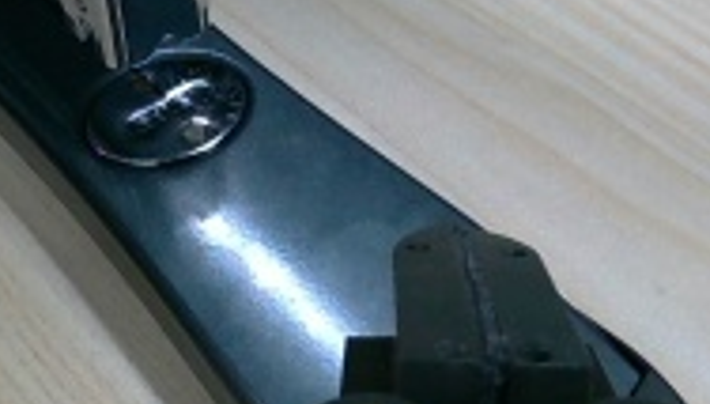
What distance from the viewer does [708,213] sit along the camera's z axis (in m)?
0.15

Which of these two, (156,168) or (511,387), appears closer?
(511,387)

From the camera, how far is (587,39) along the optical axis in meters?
0.18

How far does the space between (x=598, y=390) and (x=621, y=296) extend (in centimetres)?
6.7

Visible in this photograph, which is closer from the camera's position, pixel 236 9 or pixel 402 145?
pixel 402 145

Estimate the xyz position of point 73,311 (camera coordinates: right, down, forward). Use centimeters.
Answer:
(-4.4, 1.8, 13.1)

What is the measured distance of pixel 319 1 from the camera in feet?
0.59

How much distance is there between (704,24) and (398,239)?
4.58 inches

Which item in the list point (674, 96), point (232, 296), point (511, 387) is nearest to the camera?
point (511, 387)

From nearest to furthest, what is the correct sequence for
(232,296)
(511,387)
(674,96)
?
(511,387), (232,296), (674,96)

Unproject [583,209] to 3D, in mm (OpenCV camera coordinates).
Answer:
(42, 2, 150)

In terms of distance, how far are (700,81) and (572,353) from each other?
0.389ft

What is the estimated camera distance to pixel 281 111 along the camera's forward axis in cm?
13.9

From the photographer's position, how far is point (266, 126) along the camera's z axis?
13.7 cm

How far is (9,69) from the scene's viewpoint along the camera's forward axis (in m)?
0.14

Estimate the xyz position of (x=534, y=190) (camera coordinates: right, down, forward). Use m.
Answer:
(0.034, -0.002, 0.152)

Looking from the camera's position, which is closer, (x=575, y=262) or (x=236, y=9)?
(x=575, y=262)

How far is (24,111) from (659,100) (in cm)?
12.2

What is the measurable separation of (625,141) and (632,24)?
0.121ft

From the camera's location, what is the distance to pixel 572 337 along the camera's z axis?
0.256ft

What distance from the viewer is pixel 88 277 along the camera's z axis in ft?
0.44

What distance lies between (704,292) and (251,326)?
0.08 m

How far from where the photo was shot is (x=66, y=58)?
145 millimetres
